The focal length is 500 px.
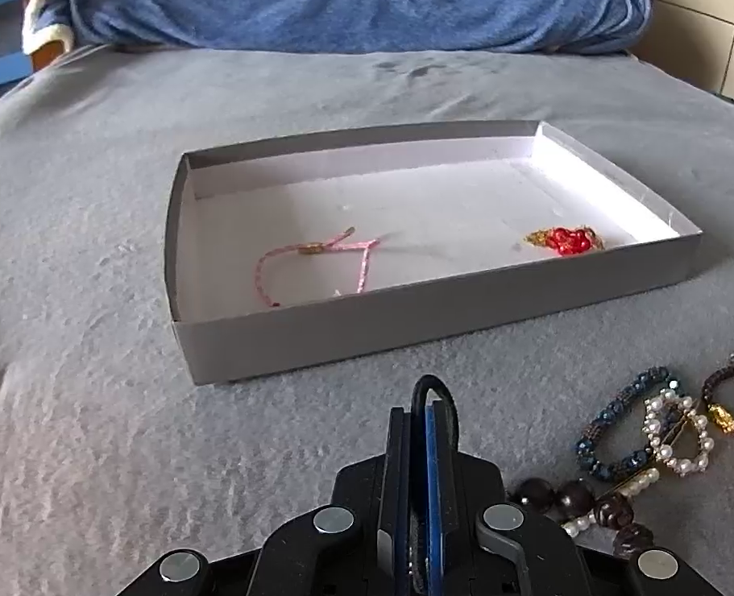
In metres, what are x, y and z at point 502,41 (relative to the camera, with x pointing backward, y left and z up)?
(-0.898, -0.267, 0.530)

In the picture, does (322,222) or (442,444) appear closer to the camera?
(442,444)

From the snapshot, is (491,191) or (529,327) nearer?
(529,327)

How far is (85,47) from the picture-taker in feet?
2.52

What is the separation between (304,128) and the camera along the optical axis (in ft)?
1.53

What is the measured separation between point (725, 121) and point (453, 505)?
2.781 ft

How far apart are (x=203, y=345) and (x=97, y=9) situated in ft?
3.13

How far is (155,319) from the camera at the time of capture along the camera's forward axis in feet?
0.78

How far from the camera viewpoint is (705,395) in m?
0.19

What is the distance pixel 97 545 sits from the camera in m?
0.14

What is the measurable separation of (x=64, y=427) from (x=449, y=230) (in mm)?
242

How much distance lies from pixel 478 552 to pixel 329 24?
99.0cm

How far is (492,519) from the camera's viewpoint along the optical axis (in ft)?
0.23

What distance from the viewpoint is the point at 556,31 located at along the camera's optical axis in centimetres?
87.3

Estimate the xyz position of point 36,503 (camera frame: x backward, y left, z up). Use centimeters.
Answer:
(-15.1, 13.2, -7.9)

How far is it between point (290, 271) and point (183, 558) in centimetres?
21.1

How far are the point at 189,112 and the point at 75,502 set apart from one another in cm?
46.6

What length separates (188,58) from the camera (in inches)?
30.36

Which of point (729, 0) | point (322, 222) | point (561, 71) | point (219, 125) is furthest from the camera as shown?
point (729, 0)

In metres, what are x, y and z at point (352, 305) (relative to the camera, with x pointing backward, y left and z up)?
(-0.195, 0.006, -0.003)

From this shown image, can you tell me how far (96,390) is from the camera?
0.658 feet

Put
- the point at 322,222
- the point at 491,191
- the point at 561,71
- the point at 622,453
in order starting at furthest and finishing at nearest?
1. the point at 561,71
2. the point at 491,191
3. the point at 322,222
4. the point at 622,453

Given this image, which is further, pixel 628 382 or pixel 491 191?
pixel 491 191
